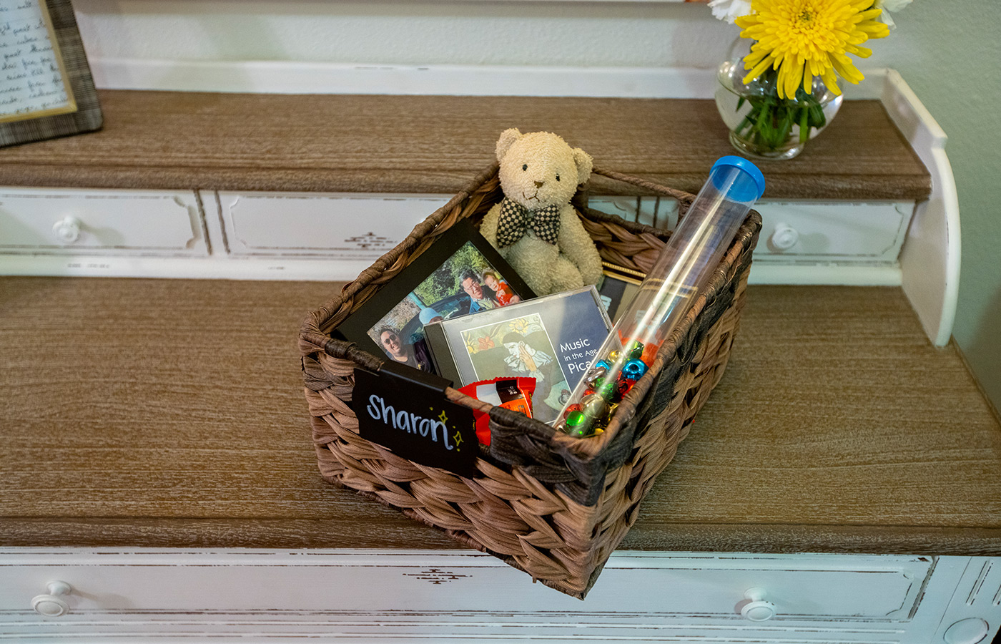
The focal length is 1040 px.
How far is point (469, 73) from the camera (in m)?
1.155
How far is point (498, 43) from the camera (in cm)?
115.2
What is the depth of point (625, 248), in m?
0.954
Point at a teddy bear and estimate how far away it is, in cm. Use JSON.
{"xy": [542, 213], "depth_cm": 91.0}
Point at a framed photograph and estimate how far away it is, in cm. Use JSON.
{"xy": [433, 297], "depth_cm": 85.0}
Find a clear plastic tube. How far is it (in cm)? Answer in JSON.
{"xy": [663, 295], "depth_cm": 84.1}
